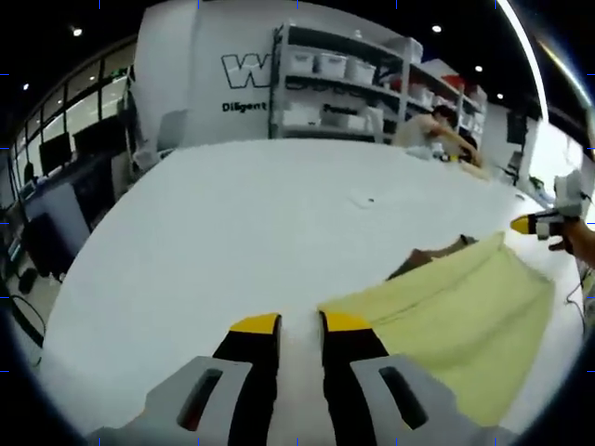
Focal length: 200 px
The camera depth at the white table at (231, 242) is 211 mm.
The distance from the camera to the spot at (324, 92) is 2159 mm.
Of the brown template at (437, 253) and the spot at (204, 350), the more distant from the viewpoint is the brown template at (437, 253).
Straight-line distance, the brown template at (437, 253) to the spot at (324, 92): 2612 mm.
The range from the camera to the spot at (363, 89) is 2254 mm.
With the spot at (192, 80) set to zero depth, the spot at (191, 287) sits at -1383 mm.
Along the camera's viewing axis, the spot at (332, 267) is 189 mm out.
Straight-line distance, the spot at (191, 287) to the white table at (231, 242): 73 mm.
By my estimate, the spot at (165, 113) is 1451 mm from the camera.
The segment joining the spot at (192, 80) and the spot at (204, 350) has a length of 2490 mm.
